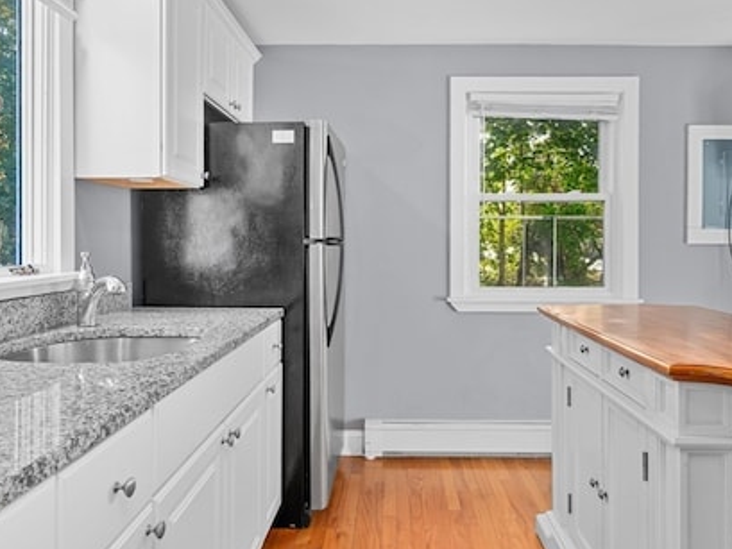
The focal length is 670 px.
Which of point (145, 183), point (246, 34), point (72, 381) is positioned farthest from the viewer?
point (246, 34)

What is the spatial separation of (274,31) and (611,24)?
1783mm

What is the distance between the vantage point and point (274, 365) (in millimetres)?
2668

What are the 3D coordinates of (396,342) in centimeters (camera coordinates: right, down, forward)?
(18, 39, 388)

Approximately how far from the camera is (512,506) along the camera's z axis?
3.10 m

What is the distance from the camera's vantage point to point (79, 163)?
2358mm

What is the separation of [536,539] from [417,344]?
1.36 m

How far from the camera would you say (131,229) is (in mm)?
2779

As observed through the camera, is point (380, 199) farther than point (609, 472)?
Yes

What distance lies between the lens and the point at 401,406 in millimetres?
3887

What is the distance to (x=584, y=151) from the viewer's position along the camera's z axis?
394cm

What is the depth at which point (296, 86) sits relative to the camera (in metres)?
3.82

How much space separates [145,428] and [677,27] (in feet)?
11.2

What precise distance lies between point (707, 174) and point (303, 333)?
2591 millimetres

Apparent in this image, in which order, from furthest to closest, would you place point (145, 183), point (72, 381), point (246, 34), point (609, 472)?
point (246, 34)
point (145, 183)
point (609, 472)
point (72, 381)

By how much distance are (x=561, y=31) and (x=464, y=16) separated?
605 mm

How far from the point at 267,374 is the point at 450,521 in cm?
109

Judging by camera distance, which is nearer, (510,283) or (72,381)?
(72,381)

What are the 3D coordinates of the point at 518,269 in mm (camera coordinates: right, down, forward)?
(906, -35, 3980)

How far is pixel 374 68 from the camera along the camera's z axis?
381 cm

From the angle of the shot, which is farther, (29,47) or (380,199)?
(380,199)

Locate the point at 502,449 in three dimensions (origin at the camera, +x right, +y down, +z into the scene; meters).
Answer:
(0.77, 0.98, 3.84)

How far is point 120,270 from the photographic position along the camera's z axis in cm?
271
